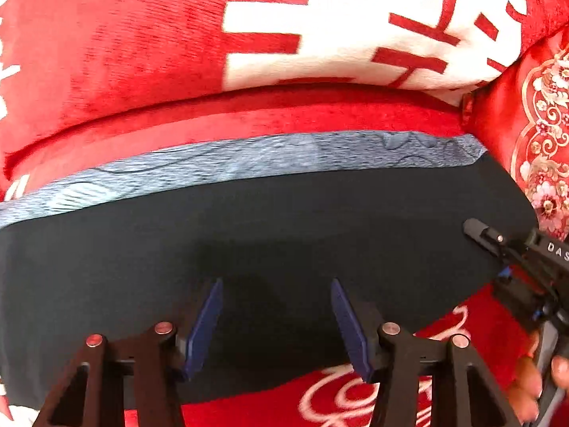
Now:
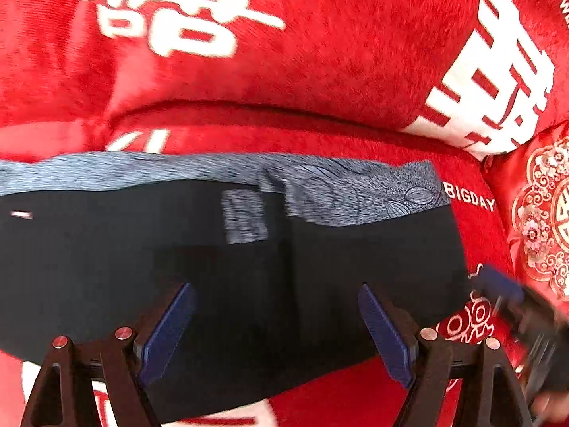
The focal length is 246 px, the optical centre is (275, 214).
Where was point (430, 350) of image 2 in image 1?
on the gripper
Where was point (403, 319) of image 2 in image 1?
on the gripper
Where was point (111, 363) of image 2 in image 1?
on the gripper
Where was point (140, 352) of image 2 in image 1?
on the gripper
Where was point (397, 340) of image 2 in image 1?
on the gripper
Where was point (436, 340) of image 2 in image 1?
on the gripper
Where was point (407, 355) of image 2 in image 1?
on the gripper
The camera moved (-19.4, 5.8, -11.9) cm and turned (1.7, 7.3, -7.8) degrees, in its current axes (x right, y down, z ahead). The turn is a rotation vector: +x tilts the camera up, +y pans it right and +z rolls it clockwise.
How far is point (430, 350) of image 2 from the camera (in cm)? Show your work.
Same point in image 1: it moves with the camera, so can't triangulate
Depth: about 6.3 cm
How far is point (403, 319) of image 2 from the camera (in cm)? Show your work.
Same point in image 1: it moves with the camera, so can't triangulate
Depth: about 8.6 cm
